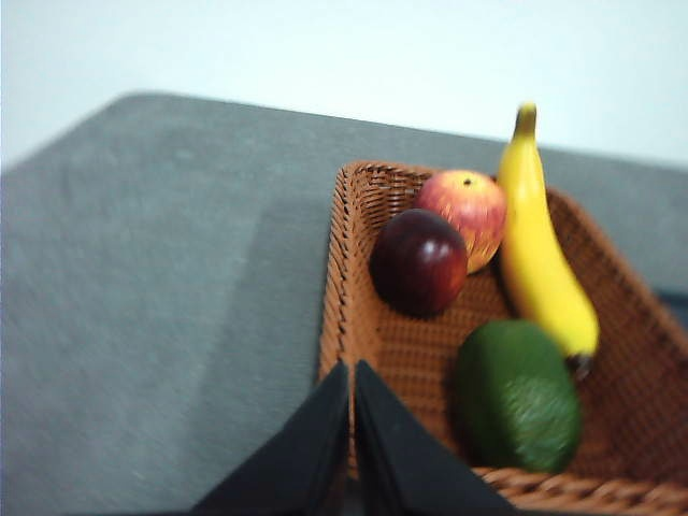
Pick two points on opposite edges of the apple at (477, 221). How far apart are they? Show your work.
Actual span ≈ 6.9 cm
Endpoints: (441, 172), (497, 248)
Span in the image = √((497 − 441)² + (248 − 172)²) = 94 px
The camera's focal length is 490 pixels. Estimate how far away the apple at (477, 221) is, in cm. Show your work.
Depth = focal length × actual span ÷ span in the image = 490 × 6.9 ÷ 94 = 36.0 cm
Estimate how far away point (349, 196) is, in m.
0.342
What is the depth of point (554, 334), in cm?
28.9
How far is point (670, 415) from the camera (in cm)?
24.7
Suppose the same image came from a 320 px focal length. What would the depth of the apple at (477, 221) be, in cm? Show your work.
Depth = focal length × actual span ÷ span in the image = 320 × 6.9 ÷ 94 = 23.5 cm
